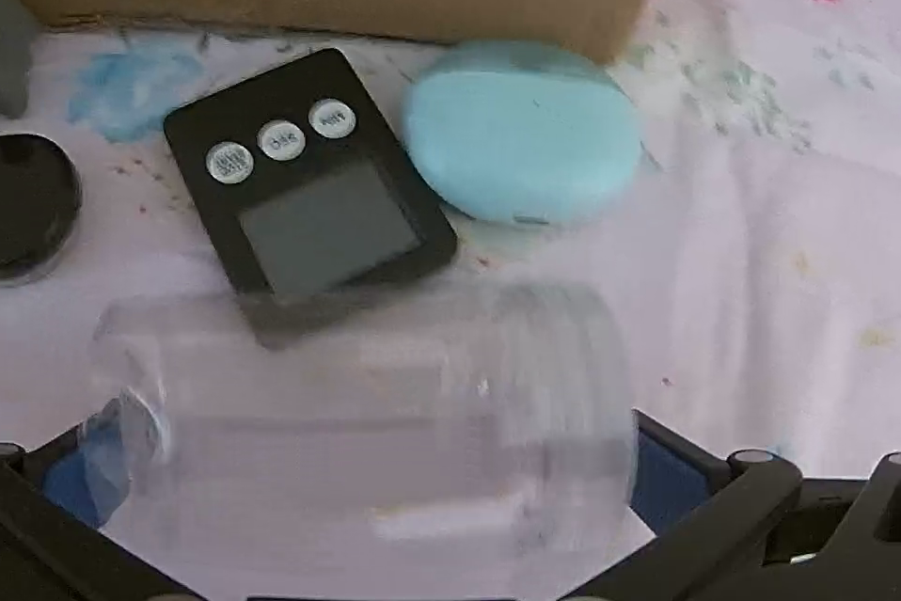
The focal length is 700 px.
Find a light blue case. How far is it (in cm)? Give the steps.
Position in the image: (522, 144)
Opposite edges: (400, 131), (640, 135)
Size in pixels = √((640 - 400)² + (135 - 131)²) = 240 px
Physical size ≈ 5.9 cm
Distance = focal length · physical size / size in pixels = 700 · 5.9 / 240 = 17.2 cm
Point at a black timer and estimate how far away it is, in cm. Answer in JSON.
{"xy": [310, 195], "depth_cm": 16.4}
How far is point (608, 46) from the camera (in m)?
0.176
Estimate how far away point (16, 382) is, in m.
0.149
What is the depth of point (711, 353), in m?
0.159
